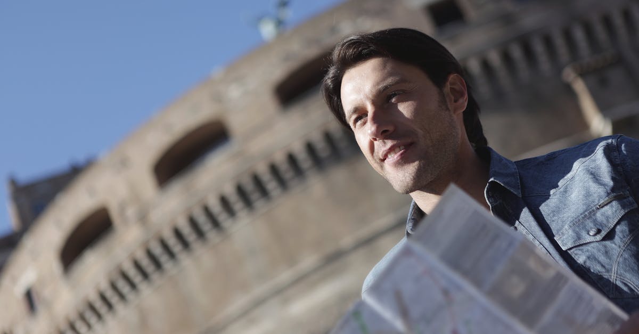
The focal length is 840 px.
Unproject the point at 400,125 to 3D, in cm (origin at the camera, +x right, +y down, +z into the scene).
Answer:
(13, -7, 140)

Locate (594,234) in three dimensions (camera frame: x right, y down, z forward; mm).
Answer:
(407, 99, 1248)

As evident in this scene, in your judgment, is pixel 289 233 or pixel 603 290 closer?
pixel 603 290

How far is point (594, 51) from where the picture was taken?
1087 centimetres

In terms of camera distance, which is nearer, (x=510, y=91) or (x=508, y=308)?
(x=508, y=308)

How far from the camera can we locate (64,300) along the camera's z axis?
40.2 feet

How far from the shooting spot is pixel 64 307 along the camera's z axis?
12195 mm

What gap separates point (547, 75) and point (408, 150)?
32.4 ft

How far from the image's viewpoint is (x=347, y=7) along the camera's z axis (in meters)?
11.4

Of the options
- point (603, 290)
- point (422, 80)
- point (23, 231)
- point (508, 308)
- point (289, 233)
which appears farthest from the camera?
point (23, 231)

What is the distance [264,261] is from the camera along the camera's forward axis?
1067 cm

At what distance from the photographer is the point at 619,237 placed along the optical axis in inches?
48.9

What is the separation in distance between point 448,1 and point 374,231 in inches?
138

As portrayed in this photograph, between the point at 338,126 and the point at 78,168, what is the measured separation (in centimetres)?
1190

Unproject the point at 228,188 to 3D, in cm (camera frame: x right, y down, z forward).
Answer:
(-118, 28, 1091)

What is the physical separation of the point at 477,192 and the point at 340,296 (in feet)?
29.5

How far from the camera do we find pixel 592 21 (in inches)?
428

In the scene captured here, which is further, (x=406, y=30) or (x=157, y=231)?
(x=157, y=231)

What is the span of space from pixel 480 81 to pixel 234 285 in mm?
4108

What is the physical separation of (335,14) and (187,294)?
4259 millimetres

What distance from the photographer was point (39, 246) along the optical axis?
508 inches

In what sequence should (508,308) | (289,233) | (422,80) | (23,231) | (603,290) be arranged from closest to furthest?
(508,308)
(603,290)
(422,80)
(289,233)
(23,231)

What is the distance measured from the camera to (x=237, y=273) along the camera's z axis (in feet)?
35.4
